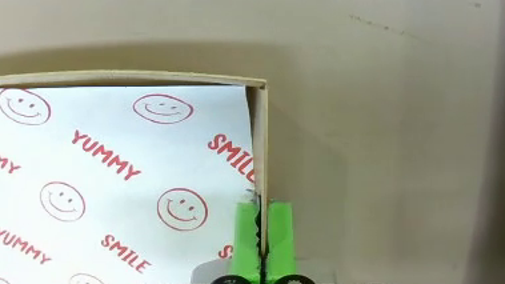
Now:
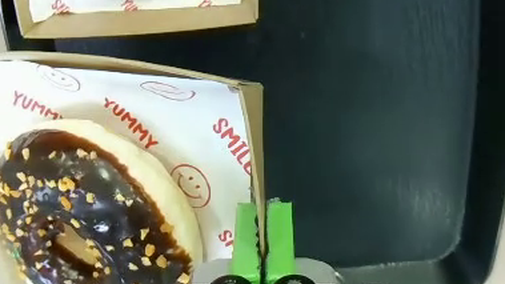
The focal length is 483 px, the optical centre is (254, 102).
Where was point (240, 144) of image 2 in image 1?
moved
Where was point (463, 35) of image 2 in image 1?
out of view
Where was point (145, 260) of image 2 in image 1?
out of view
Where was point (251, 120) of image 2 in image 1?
moved
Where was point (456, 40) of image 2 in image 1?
out of view
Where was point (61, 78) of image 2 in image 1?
moved
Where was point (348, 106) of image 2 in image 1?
out of view
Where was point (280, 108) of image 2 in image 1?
out of view
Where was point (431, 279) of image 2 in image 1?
out of view
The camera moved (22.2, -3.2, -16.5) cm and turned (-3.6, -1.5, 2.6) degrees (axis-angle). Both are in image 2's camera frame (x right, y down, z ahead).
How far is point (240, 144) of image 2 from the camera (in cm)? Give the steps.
Same point in image 1: it moved, so can't triangulate
Depth: about 15.2 cm
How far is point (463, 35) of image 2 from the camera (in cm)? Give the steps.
Same point in image 1: out of view, so can't triangulate
Depth: about 25.2 cm
